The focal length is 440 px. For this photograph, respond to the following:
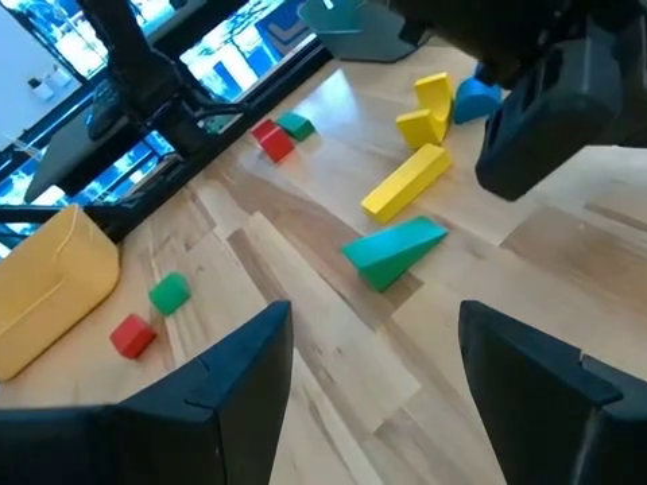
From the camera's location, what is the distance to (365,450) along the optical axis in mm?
216

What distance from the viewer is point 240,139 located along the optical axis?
0.629 meters

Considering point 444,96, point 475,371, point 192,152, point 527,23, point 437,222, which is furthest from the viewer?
point 192,152

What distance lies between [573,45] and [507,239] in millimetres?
119

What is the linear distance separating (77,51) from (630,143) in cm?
291.5

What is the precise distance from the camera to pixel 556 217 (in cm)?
24.4

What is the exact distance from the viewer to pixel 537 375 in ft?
0.230

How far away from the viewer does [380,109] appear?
453mm

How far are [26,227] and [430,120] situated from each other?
1.716 ft

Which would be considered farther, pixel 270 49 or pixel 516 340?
pixel 270 49

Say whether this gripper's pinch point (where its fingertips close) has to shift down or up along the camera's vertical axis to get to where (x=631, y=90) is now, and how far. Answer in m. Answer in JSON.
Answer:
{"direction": "up", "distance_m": 0.079}

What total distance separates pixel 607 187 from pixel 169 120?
53.3 centimetres

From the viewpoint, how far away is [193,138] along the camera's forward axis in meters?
0.623

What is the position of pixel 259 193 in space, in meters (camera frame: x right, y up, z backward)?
(-0.068, 0.053, -0.479)

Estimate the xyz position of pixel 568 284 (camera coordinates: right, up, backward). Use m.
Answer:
(0.122, -0.021, -0.214)

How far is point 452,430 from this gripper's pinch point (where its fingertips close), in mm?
121

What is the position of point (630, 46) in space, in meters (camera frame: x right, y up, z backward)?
(0.129, 0.082, -0.179)

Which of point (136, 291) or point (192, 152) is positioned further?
point (192, 152)

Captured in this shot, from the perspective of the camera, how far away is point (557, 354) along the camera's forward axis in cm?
7.4

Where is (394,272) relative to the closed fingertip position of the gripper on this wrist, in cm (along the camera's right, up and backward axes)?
(3.0, 0.0, -16.9)

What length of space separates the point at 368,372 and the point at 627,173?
0.598ft

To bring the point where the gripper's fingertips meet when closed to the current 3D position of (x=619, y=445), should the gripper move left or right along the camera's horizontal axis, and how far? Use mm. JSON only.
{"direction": "right", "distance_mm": 22}

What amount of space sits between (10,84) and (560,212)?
9.772 feet

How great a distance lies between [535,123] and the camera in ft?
0.499

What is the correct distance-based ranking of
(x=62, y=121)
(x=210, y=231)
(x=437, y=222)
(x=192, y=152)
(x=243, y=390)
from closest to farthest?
1. (x=243, y=390)
2. (x=437, y=222)
3. (x=210, y=231)
4. (x=192, y=152)
5. (x=62, y=121)

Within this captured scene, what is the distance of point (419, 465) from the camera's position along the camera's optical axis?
19.6 cm

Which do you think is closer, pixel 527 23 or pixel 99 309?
pixel 527 23
